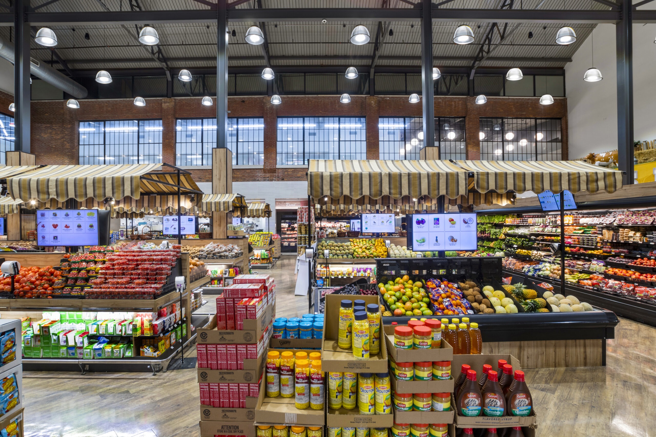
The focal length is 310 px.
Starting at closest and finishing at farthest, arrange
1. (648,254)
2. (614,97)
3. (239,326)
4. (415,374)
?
(415,374) → (239,326) → (648,254) → (614,97)

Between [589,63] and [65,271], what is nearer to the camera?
[65,271]

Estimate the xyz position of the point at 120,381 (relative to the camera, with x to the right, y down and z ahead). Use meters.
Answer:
(-2.36, 1.86, 3.51)

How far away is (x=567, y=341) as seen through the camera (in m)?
3.69

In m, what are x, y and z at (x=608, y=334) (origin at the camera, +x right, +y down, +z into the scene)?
(3.33, 1.38, 3.66)

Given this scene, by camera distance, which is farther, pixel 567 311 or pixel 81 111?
pixel 81 111

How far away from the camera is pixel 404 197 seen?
7.59 meters

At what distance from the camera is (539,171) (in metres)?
3.78

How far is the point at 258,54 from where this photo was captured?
1365 centimetres

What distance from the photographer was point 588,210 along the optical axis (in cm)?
677

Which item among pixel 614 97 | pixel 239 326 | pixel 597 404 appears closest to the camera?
pixel 239 326

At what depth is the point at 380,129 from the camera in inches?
599

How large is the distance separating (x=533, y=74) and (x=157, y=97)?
1804cm

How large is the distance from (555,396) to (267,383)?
3.00 metres

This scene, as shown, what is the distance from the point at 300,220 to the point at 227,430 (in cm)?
793

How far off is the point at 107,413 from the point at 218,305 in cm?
192

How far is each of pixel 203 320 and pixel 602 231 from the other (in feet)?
27.5

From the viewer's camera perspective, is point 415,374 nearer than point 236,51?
Yes

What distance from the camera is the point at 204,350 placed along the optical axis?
220cm

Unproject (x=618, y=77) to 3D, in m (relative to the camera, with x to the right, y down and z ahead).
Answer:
(7.36, -3.59, 7.83)

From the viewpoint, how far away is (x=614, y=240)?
6355 millimetres

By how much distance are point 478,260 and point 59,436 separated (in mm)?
4878

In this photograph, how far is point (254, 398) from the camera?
7.06 ft
